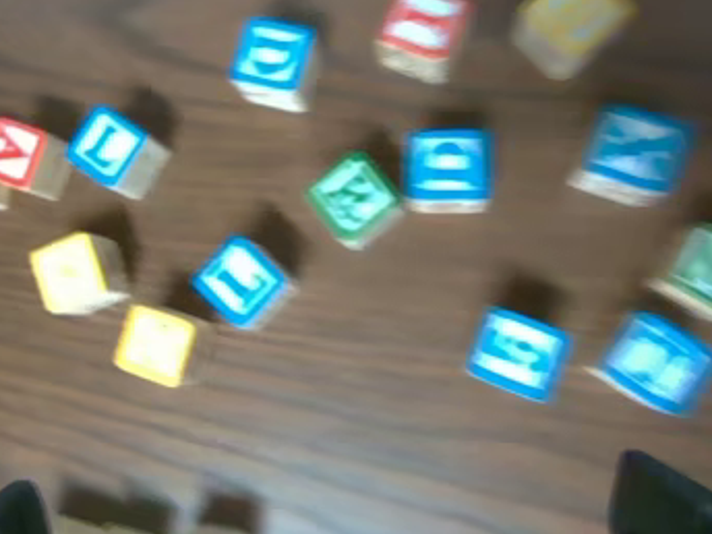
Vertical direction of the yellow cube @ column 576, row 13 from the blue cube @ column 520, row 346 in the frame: up
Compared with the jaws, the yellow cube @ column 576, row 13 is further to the right in the image.
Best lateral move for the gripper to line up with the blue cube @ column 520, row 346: right.
